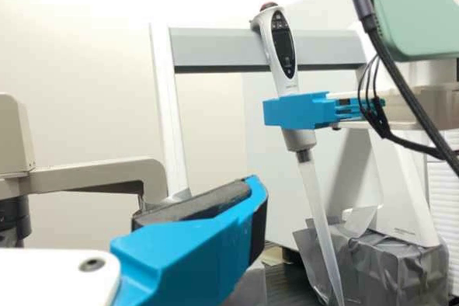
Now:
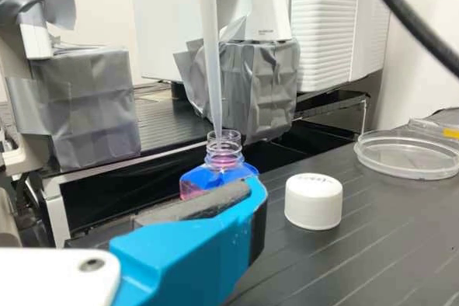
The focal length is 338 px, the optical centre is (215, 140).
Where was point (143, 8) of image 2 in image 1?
[256, 173]
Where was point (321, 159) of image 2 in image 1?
out of view
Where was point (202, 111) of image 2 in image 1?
[327, 301]
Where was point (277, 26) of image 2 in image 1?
[420, 228]
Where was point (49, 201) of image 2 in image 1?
out of view
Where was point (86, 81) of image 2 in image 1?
[224, 305]
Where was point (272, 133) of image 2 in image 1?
out of view
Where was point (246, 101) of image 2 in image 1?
out of view
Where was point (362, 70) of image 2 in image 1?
out of view
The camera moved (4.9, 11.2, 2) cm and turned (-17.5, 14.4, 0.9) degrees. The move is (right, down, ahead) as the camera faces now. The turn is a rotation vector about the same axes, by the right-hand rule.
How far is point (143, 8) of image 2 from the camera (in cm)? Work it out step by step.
In image 1: (256, 173)
Lens distortion: small
Without the rotation = (256, 173) rotated by (17.5, -14.4, -0.9) degrees = (170, 68)
Parallax in y = 68 − 8 = 60 px
Pixels from centre = 68 − 140 = -72 px
Depth = (focal length × move down − pixels from centre × move ahead) ÷ parallax = (338 × 11.2 − (-72) × 2) ÷ 60 = (3785.6 − (-144)) ÷ 60 = 3929.6 ÷ 60 = 65.5 cm
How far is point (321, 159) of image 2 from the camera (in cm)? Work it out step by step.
In image 1: out of view, so can't triangulate
Depth ≈ 35.5 cm
